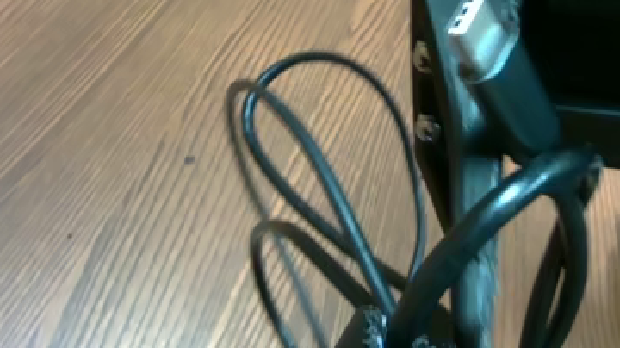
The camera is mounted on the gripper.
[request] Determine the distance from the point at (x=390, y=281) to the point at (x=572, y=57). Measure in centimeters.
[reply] 40.0
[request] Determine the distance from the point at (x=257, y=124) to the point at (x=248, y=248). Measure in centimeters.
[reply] 14.0
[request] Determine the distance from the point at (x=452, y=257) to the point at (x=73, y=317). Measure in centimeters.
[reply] 43.8
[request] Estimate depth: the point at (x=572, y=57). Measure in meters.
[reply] 0.126
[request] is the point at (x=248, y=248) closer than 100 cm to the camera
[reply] Yep.
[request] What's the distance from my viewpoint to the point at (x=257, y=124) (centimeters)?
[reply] 58.9
